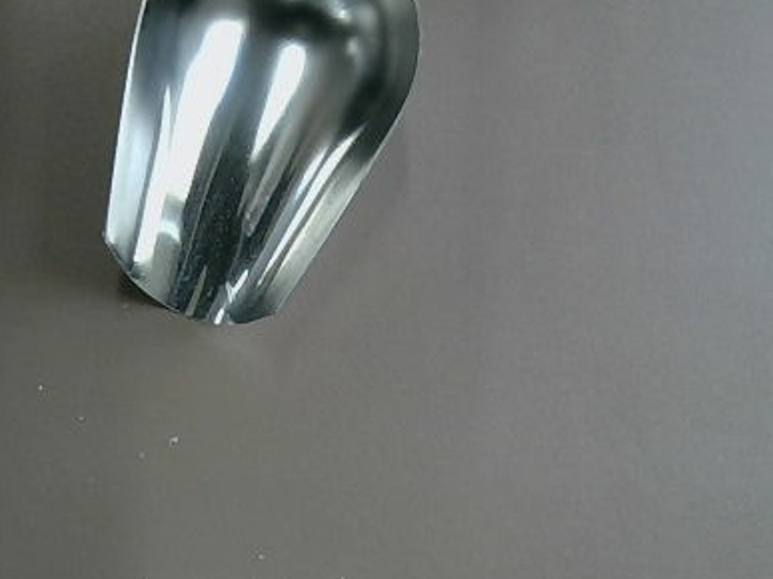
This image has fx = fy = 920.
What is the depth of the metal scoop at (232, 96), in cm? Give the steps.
Real span ~ 9.3 cm
Opposite edges: (127, 77), (392, 127)
Span in the image = sqrt((392 - 127)**2 + (127 - 77)**2) = 270 px
Depth = focal length * real span / span in the image = 920 * 9.3 / 270 = 31.7 cm
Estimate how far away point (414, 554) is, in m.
0.35
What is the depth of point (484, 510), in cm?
35.0
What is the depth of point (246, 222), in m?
0.33
